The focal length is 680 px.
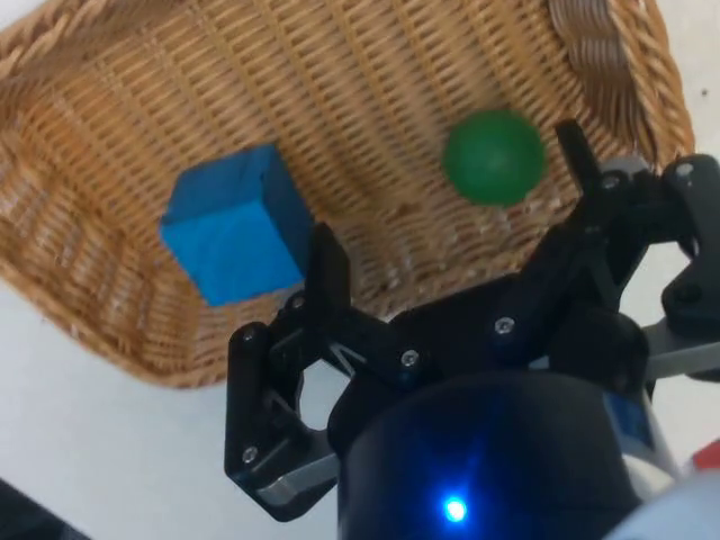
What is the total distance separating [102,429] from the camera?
1.639ft

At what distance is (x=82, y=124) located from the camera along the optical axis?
1.065 ft

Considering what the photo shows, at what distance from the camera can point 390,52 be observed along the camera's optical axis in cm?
29.7

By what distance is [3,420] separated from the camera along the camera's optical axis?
0.500 m

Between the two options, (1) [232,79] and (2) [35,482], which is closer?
(1) [232,79]

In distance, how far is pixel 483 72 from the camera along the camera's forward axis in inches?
11.82

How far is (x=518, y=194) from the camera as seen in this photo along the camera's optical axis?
0.303 m

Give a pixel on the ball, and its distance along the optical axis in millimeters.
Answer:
[493, 155], 293 millimeters

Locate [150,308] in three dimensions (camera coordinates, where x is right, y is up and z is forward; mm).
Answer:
(-116, -14, 374)

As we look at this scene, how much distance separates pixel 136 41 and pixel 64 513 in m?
0.435

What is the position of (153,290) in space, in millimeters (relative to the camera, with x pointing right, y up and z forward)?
(-115, -5, 377)

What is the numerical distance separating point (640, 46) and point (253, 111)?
16.5 cm

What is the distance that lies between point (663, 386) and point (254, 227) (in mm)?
291

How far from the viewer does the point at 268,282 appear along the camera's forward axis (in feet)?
1.018

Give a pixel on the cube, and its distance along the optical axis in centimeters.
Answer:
[235, 224], 29.1 centimeters

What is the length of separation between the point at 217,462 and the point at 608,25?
0.405m

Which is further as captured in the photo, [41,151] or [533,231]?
[41,151]

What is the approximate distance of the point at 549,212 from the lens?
30.7 centimetres

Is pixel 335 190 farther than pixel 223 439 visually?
No
